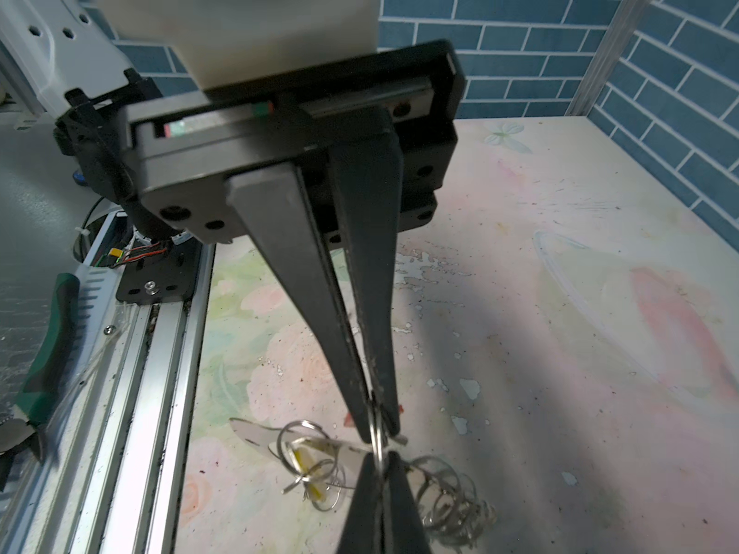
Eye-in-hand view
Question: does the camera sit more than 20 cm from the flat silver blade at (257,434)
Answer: yes

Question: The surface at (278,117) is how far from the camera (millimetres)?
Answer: 85 mm

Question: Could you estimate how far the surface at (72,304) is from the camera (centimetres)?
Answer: 31.2 cm

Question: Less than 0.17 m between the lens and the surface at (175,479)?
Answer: no

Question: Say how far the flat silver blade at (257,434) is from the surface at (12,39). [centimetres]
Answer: 31.4 cm

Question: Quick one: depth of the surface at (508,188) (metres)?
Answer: 0.491 m

